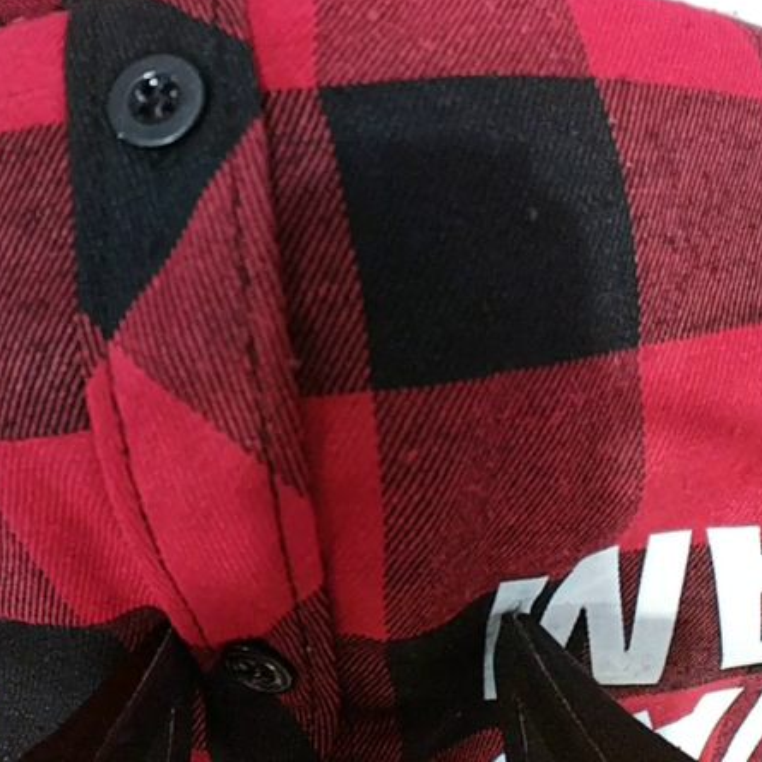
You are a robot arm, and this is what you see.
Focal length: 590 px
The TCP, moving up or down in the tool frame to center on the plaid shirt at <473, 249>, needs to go 67 millimetres up.
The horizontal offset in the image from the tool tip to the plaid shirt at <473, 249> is 17 millimetres right.
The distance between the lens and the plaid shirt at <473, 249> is 77 millimetres.
